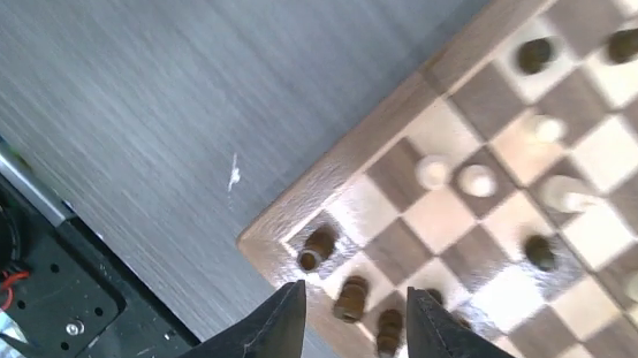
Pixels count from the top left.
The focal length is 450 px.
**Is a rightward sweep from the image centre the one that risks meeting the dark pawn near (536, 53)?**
yes

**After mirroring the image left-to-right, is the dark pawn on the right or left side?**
left

